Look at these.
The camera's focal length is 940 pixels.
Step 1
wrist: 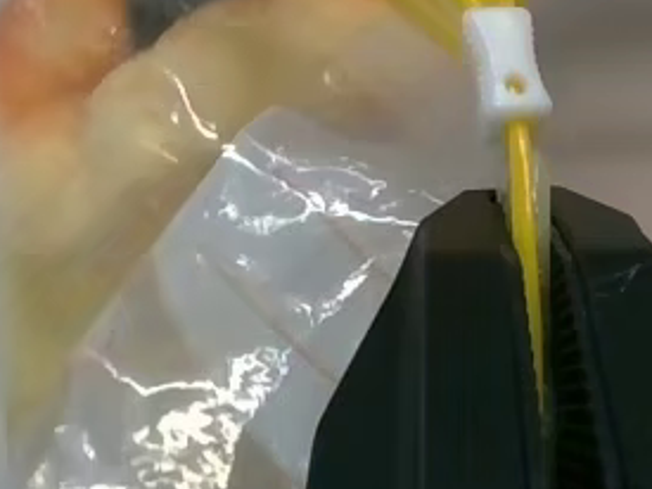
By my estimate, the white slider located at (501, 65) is 4 inches from the camera.
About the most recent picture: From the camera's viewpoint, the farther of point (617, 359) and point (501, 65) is point (501, 65).
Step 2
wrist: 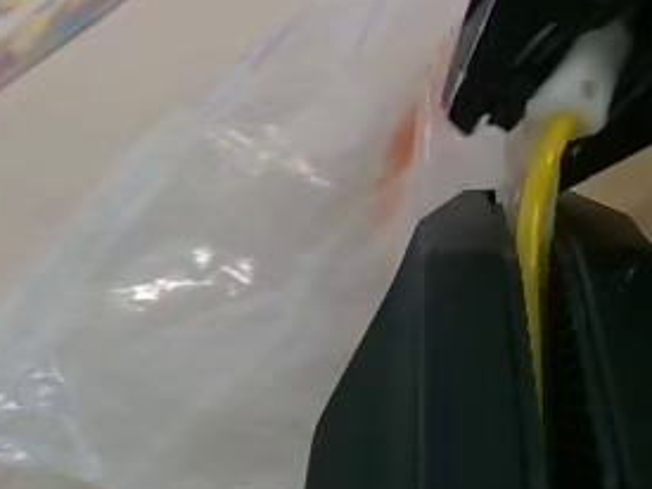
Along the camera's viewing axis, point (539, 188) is 3 inches out.
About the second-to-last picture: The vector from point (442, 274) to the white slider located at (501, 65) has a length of 1 inch.
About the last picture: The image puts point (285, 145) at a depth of 9 inches.
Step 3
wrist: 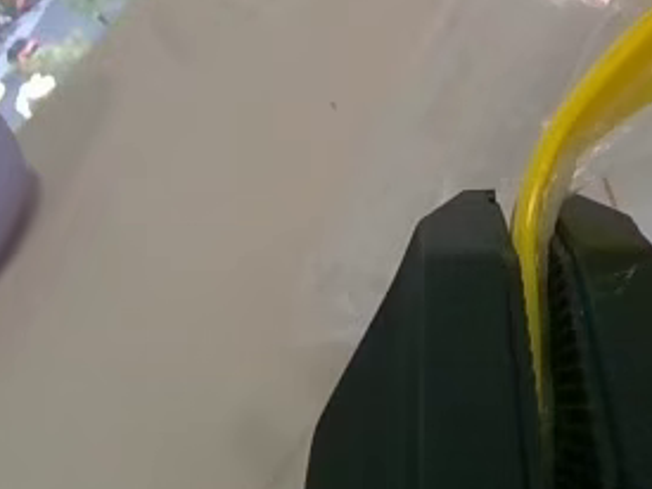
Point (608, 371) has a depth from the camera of 3 inches.
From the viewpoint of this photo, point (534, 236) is 3 inches away.
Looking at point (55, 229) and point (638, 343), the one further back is point (55, 229).
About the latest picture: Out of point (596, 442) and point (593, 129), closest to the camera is point (596, 442).
